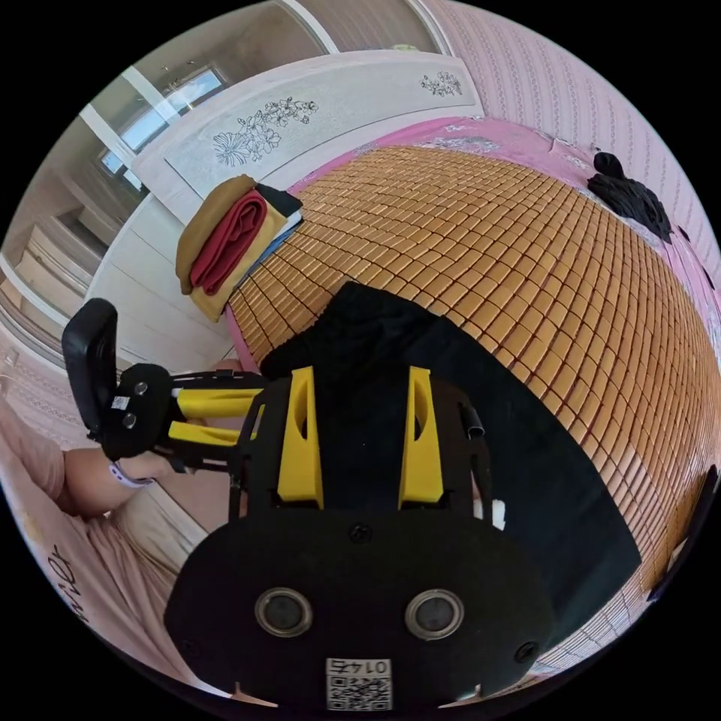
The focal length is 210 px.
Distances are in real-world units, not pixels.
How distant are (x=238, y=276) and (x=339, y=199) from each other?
379 mm

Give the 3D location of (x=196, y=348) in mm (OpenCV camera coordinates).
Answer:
(-1151, -135, 1187)

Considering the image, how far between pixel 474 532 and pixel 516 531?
0.226 metres

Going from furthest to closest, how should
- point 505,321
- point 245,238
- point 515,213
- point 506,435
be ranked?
point 245,238 → point 515,213 → point 505,321 → point 506,435

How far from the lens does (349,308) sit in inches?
12.49

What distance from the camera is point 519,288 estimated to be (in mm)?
260

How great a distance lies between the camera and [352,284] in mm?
337

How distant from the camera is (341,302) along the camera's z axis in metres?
0.329

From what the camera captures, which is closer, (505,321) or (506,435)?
(506,435)

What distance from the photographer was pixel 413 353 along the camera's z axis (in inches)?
10.26

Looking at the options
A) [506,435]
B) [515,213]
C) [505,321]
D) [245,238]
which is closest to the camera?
[506,435]

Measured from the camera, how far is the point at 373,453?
0.232 m

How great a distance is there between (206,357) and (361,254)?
1.463m

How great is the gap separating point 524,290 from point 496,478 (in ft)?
0.893

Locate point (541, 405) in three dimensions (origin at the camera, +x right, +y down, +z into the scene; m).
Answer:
(0.213, 0.044, 0.193)

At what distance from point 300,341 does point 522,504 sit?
380 millimetres

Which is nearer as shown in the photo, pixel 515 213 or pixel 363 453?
pixel 363 453

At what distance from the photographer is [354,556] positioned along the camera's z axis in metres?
0.039

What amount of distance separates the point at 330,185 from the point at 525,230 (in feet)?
2.181

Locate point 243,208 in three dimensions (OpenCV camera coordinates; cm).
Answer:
(-28.0, -37.6, 36.3)

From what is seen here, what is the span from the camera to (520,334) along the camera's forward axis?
0.768 ft

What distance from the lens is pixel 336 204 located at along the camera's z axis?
51.3 cm
